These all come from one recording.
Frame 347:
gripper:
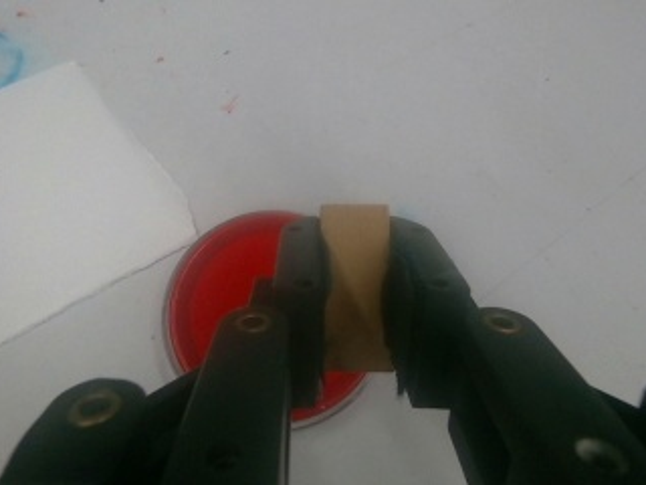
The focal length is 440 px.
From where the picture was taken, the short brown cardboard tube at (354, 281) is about 3.8 inches away.
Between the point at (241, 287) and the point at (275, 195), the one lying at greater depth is the point at (275, 195).
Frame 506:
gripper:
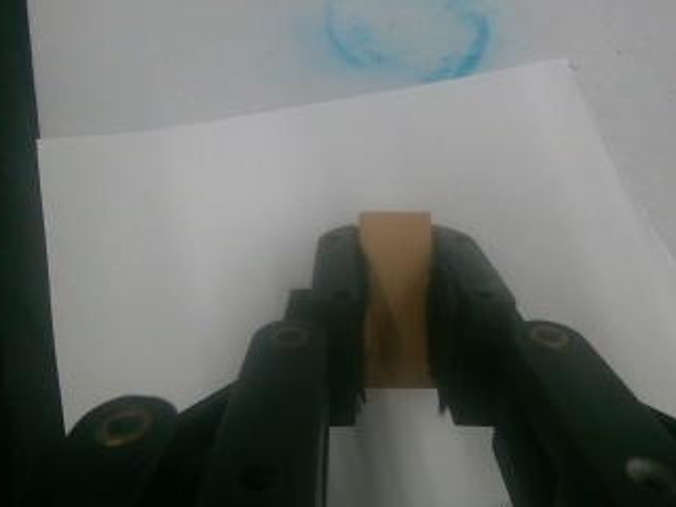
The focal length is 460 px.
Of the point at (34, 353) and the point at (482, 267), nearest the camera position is the point at (482, 267).
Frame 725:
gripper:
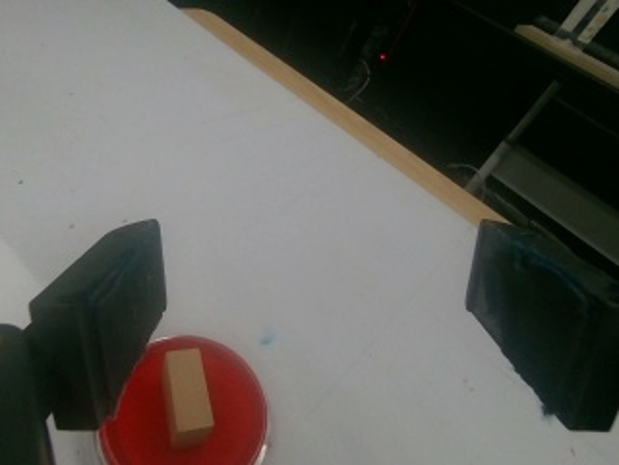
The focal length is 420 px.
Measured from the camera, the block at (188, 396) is 6.7 inches away.
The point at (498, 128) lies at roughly 63.5 inches from the camera.
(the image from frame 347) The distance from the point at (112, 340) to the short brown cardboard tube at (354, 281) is 4.2 inches.
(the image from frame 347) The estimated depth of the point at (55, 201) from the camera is 6.9 inches.
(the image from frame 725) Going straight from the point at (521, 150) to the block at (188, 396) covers 66.0 inches.
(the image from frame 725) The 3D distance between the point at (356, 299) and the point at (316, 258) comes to 1.7 inches.
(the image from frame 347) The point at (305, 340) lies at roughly 3.1 inches from the camera.
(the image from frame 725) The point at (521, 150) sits 62.4 inches from the camera.
